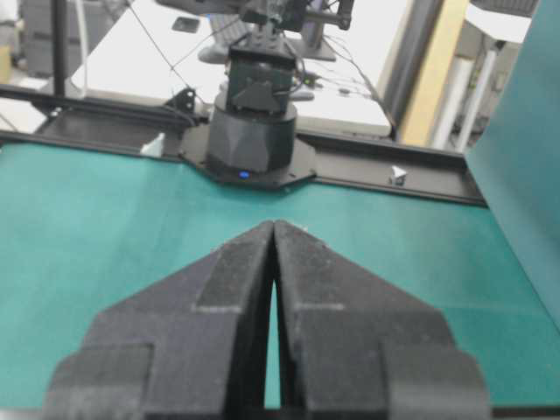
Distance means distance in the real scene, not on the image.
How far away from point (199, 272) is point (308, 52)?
131.3 cm

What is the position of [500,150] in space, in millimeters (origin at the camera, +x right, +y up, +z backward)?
(320, 98, -812)

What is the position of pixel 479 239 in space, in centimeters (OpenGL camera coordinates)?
(26.9, -2.7, -75.4)

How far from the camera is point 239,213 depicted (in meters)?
0.700

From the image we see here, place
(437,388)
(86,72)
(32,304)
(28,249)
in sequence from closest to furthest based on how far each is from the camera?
1. (437,388)
2. (32,304)
3. (28,249)
4. (86,72)

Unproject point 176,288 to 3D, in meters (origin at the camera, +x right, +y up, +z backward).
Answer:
(-0.018, -0.012, -0.101)

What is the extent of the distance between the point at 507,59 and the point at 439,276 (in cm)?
139.0

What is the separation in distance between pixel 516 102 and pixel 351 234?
313 mm

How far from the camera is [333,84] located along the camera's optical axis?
119.8 centimetres

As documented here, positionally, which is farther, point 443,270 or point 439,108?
point 439,108

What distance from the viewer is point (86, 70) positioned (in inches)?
35.72

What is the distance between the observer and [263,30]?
726 mm

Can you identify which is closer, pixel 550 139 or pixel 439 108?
pixel 550 139

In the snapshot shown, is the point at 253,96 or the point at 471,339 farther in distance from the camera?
the point at 253,96

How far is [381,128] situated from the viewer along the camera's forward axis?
3.476ft

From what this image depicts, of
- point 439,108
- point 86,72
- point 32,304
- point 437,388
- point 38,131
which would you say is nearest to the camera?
point 437,388

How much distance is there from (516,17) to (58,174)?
5.516ft

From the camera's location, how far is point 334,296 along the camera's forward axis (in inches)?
3.81

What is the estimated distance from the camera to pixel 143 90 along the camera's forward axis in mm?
1002

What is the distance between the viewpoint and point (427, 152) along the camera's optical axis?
0.900m

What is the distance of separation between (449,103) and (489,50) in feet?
0.747

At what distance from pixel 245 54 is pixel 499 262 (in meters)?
0.414

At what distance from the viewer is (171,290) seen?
10.0cm
